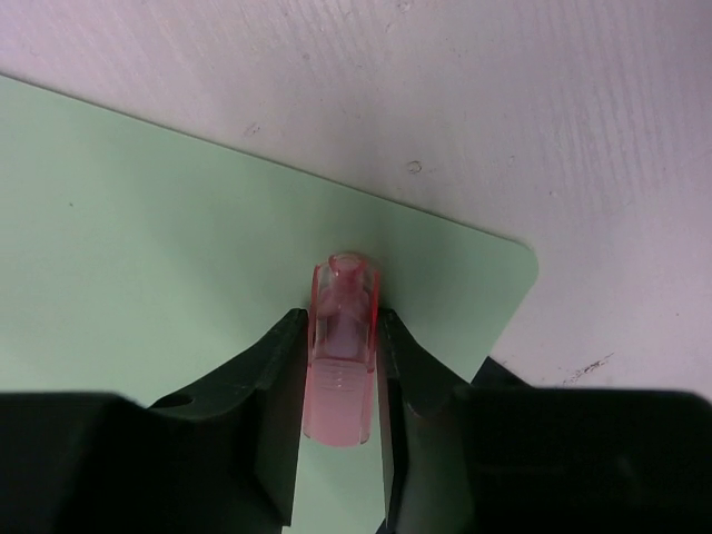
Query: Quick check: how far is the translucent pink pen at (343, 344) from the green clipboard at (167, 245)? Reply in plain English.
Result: The real-world distance between the translucent pink pen at (343, 344) and the green clipboard at (167, 245) is approximately 7.1 cm.
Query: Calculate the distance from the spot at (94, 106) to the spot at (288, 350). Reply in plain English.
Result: The Euclidean distance from the spot at (94, 106) to the spot at (288, 350) measures 9.6 cm.
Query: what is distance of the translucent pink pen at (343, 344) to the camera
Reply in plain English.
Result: The distance between the lens and the translucent pink pen at (343, 344) is 14.8 cm.
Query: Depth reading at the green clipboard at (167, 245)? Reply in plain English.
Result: The depth of the green clipboard at (167, 245) is 15.3 cm.
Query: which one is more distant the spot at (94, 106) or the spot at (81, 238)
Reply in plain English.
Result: Between the spot at (94, 106) and the spot at (81, 238), the greater distance from the camera belongs to the spot at (81, 238).
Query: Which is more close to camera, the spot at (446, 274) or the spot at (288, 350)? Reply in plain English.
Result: Comparing how far the spot at (446, 274) and the spot at (288, 350) are from the camera, the nearer is the spot at (288, 350).
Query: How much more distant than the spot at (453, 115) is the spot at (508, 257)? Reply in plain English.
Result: The spot at (508, 257) is farther from the camera than the spot at (453, 115) by 2.0 cm.
